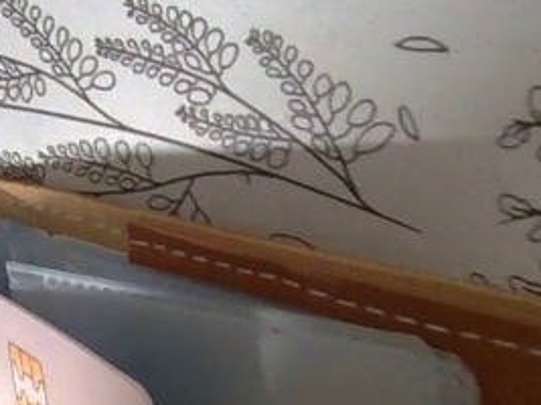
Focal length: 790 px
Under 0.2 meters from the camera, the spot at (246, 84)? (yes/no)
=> Yes
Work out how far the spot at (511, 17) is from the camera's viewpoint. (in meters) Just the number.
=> 0.082
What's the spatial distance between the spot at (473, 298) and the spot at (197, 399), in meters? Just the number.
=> 0.034
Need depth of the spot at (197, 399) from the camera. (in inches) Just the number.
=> 3.8
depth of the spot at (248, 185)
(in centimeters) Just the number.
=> 9.8
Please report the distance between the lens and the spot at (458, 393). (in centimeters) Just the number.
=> 8.6
